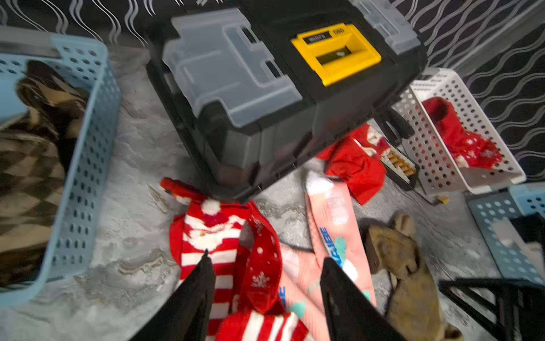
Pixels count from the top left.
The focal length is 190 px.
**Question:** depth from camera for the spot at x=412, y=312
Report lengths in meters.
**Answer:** roughly 0.301m

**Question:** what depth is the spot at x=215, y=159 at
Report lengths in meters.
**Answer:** roughly 0.171m

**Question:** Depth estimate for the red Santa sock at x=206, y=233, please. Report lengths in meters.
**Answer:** roughly 0.243m

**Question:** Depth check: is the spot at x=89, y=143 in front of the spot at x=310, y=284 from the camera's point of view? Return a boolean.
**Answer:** true

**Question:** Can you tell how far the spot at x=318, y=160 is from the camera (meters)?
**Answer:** roughly 0.391m

